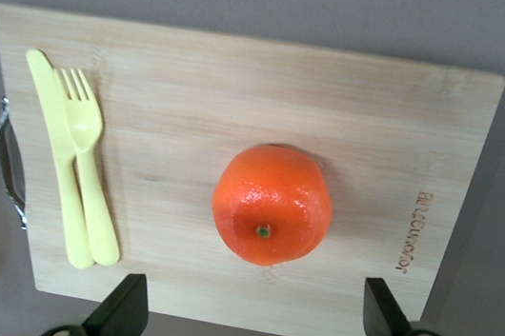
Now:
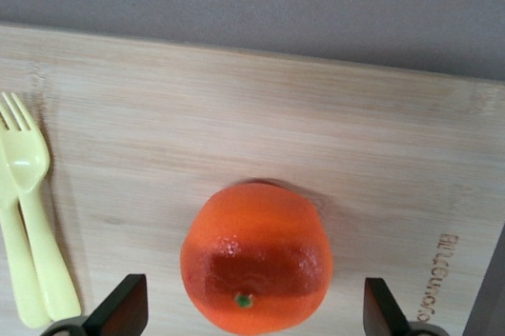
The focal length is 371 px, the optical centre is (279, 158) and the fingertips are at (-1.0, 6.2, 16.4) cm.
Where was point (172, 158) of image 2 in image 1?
[204, 125]
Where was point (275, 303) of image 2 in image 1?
[287, 236]
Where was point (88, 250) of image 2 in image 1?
[128, 203]
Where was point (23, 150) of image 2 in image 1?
[82, 117]
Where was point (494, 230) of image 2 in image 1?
[461, 189]
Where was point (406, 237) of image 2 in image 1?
[391, 194]
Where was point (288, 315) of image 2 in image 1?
[296, 246]
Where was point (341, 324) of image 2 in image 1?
[337, 268]
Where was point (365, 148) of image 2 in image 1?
[359, 120]
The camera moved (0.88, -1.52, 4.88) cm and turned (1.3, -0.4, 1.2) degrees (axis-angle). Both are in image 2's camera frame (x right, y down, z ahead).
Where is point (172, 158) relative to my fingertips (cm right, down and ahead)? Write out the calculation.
In image 1: (204, 125)
Lens distortion: small
Corrected for the turn = (204, 125) rotated by (-1.3, 0.4, -1.2) degrees = (206, 135)
Disparity in x = 206 - 172 = 34 px
Pixels from centre = 206 - 279 = -73 px
Depth = (focal length * move right - pixels from centre * move ahead) / disparity = (371 * 0.88 - (-73) * 4.88) / 34 = (326.48 - (-356.24)) / 34 = 682.72 / 34 = 20.1 cm
Right of the camera = (x - centre x) * depth / focal length = (172 - 279) * 20.1 / 371 = -5.8 cm
Down from the camera = (y - centre y) * depth / focal length = (158 - 158) * 20.1 / 371 = 0.0 cm
Offset = (right, down, depth) - fingertips = (-5.8, 0.0, 20.1) - (-1.0, 6.2, 16.4) = (-4.8, -6.2, 3.7) cm
Between the fingers? no
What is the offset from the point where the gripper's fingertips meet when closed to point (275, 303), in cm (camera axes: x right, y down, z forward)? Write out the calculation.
In image 1: (287, 236)
Lens distortion: small
Corrected for the turn = (287, 236) rotated by (-1.3, 0.4, -1.2) degrees = (291, 245)
Disparity in y = 245 - 303 = -58 px
Pixels from centre = 245 - 158 = 87 px
Depth = (focal length * move down - pixels from centre * move ahead) / disparity = (371 * (-1.52) - 87 * 4.88) / (-58) = (-563.92 - 424.56) / (-58) = -988.48 / (-58) = 17.0 cm
Right of the camera = (x - centre x) * depth / focal length = (275 - 279) * 17.0 / 371 = -0.2 cm
Down from the camera = (y - centre y) * depth / focal length = (303 - 158) * 17.0 / 371 = 6.6 cm
Offset = (right, down, depth) - fingertips = (-0.2, 6.6, 17.0) - (-1.0, 6.2, 16.4) = (0.8, 0.4, 0.6) cm
Between the fingers? maybe
